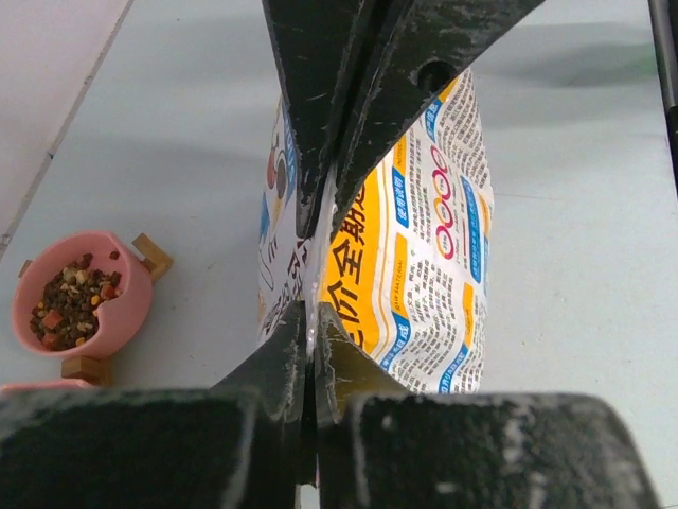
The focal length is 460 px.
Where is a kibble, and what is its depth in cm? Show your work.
Pixel: (82, 286)
Edge pixels: (47, 347), (95, 270)
Size in pixels = sqrt((95 - 47)^2 + (347 - 270)^2) = 91 px
Physical size ≈ 8.4 cm
Distance from the camera = focal length * physical size / size in pixels = 460 * 8.4 / 91 = 42.5 cm
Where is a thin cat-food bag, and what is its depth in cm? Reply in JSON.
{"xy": [403, 283], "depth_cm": 19.6}
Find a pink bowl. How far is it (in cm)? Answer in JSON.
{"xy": [122, 312], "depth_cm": 41.5}
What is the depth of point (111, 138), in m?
0.599
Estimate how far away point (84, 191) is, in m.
0.568
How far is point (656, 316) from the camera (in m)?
0.364
